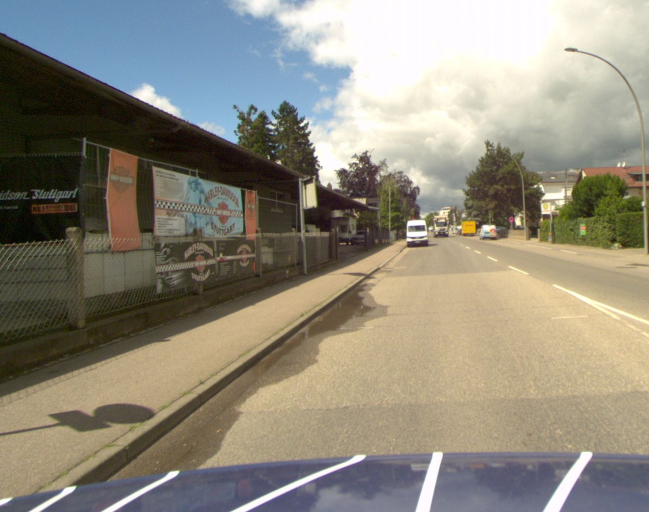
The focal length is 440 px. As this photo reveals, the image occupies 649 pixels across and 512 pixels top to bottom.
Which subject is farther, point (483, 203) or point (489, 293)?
point (483, 203)

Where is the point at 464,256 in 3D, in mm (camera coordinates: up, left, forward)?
(-48, -8096, 24045)

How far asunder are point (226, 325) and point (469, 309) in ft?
14.9

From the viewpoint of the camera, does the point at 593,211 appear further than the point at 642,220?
Yes

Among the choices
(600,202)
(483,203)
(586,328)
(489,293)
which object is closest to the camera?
(586,328)

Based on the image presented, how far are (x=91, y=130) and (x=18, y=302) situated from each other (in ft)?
25.8

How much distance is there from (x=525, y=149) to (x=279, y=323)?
52659 mm

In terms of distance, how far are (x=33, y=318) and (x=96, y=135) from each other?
26.8 ft

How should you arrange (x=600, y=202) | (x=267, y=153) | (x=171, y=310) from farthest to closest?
(x=267, y=153), (x=600, y=202), (x=171, y=310)

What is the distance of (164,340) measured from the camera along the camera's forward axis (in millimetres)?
7528

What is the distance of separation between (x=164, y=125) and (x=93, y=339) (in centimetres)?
602

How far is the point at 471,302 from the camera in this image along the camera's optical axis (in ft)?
30.9

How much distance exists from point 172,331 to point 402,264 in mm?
14943

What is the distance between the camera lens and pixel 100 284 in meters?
8.64

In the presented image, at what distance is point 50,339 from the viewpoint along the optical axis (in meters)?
7.44

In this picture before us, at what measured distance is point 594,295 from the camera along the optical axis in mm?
8955

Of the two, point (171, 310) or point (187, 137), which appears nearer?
point (171, 310)

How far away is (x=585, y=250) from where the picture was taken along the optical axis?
23.5 metres

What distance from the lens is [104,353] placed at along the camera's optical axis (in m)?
6.88

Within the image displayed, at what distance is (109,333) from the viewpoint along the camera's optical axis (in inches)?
277

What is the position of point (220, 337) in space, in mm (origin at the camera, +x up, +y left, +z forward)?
(-1244, 1456, 7501)

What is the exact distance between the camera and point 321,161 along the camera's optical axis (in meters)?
71.3

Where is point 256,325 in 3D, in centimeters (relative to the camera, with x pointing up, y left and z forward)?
(-120, 104, 826)
